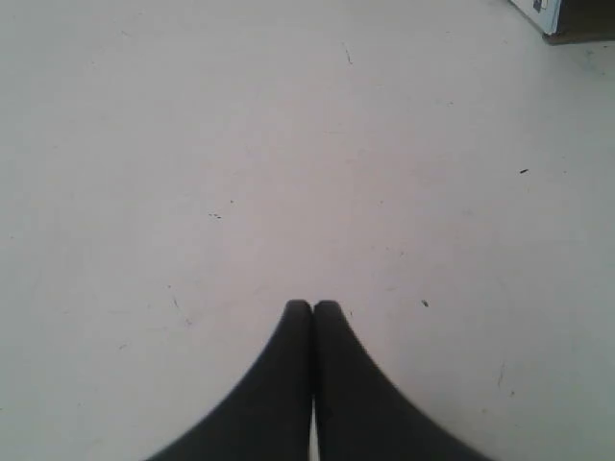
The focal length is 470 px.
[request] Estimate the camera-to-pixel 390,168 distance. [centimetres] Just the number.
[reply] 37.6
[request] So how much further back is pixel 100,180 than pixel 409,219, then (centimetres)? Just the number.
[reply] 5.8
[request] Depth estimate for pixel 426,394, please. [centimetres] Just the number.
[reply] 24.1
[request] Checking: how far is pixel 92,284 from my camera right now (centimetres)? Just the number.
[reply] 31.1
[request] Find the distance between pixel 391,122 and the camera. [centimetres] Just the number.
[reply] 42.0
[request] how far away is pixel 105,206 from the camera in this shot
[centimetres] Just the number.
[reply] 36.8
